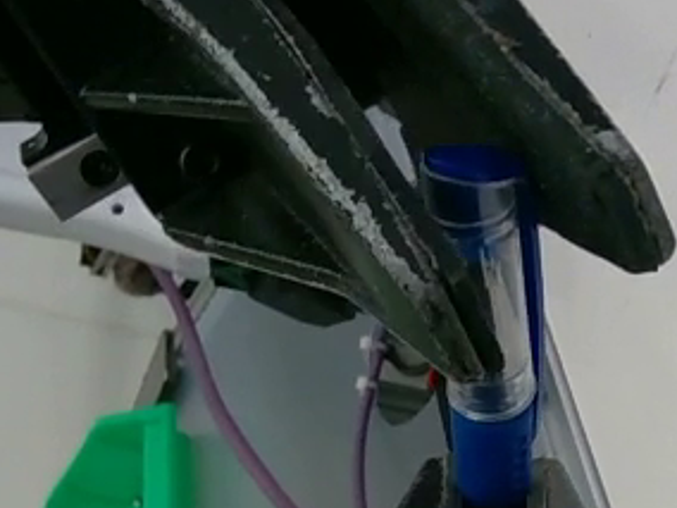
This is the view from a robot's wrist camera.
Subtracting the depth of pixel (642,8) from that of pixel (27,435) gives 2622 millimeters.
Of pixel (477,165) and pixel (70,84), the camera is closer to pixel (477,165).
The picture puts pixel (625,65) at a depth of 458 millimeters.
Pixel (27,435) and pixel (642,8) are 2927 millimeters apart.
